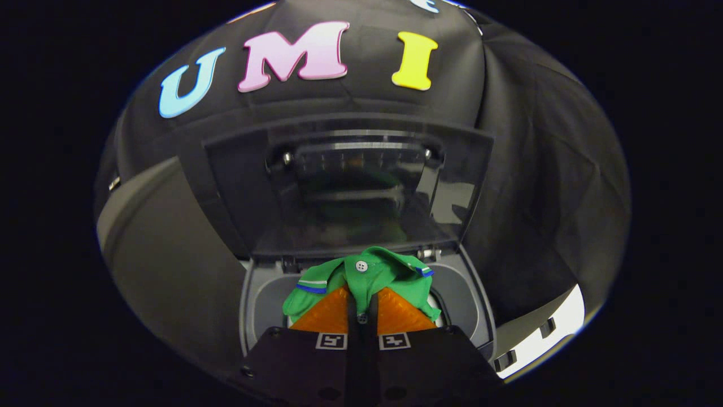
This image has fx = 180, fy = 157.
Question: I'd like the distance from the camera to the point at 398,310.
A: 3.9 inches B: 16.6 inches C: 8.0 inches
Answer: A

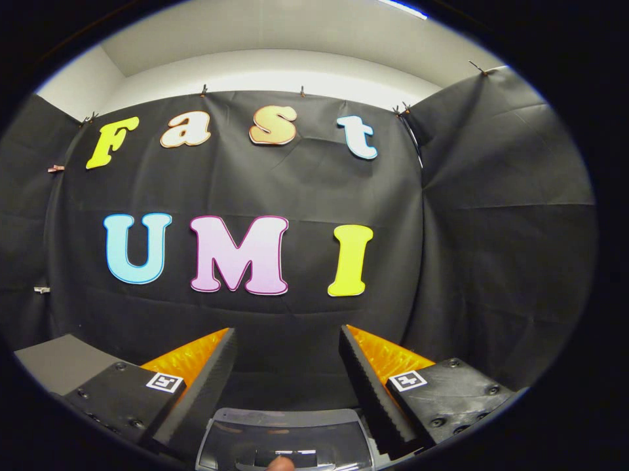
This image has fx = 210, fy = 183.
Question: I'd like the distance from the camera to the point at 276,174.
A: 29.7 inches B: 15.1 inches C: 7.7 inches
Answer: A

